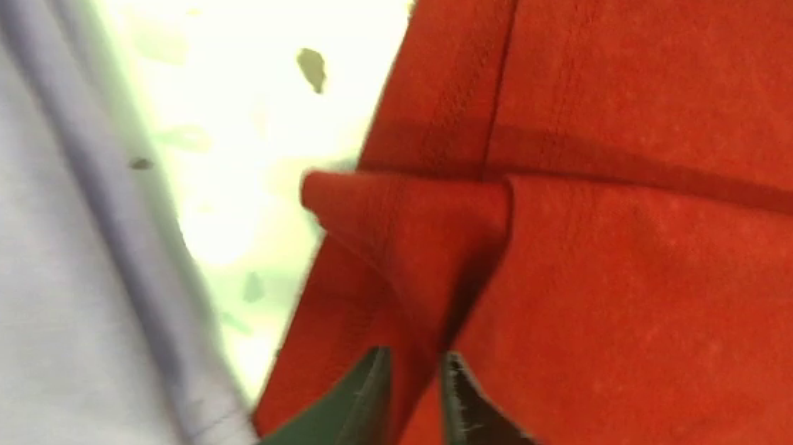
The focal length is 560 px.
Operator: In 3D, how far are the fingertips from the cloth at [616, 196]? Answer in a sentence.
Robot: From the fingertips, the distance to the cloth at [616, 196] comes to 75 mm.
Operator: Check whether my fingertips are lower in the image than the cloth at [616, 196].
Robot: Yes.
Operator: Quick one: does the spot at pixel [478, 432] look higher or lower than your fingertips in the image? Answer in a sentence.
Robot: In the image, the spot at pixel [478, 432] appears lower than the fingertips.
